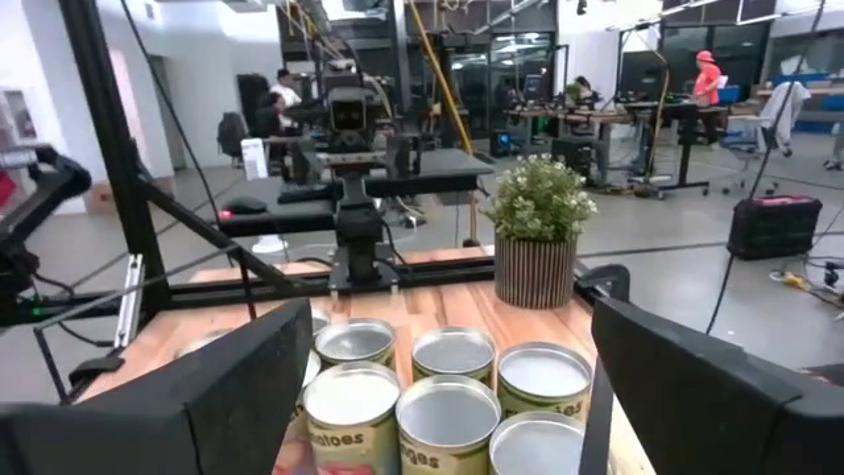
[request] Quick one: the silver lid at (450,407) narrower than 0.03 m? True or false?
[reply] false
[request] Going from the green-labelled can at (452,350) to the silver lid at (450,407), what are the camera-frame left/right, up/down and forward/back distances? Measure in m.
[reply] left: 0.007 m, down: 0.020 m and back: 0.065 m
